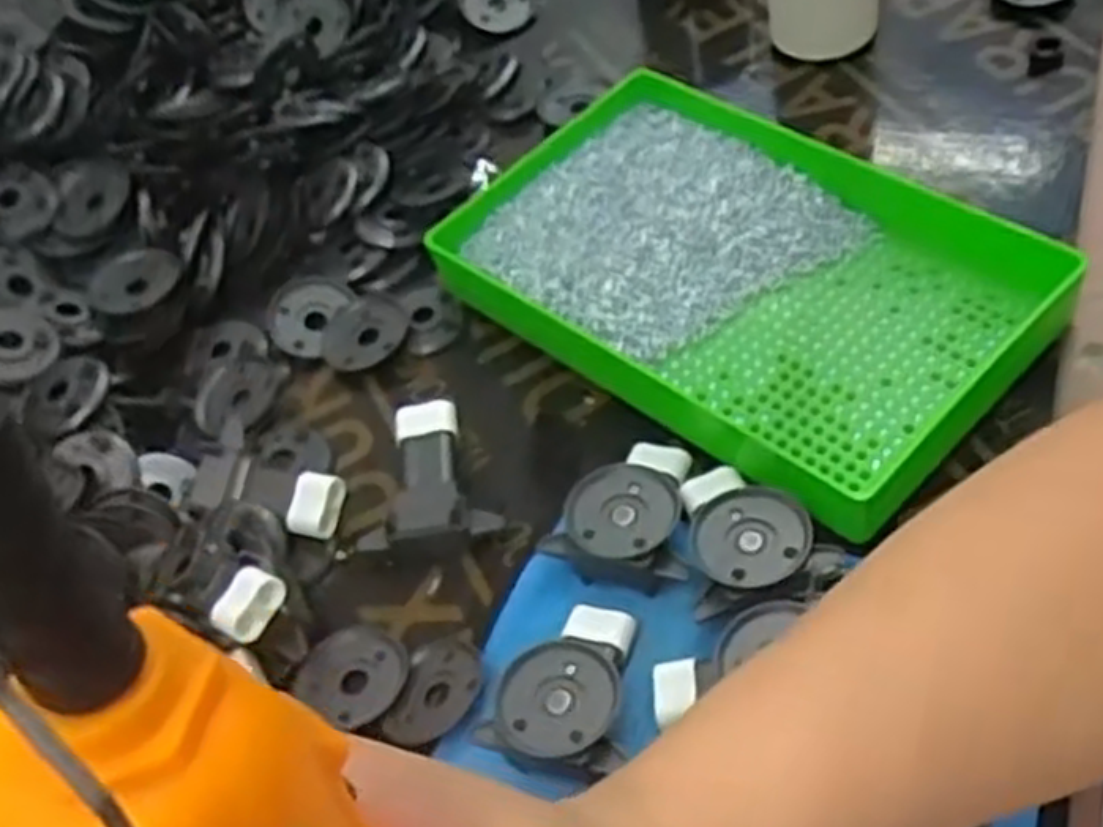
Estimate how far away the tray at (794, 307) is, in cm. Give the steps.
Edge pixels: (538, 144), (987, 416)
True size ≈ 22.4 cm
Size in the image = √((987 - 538)² + (416 - 144)²) = 525 px
Focal length ≈ 1150 px
Depth = focal length × true size / size in the image = 1150 × 22.4 / 525 = 49.1 cm
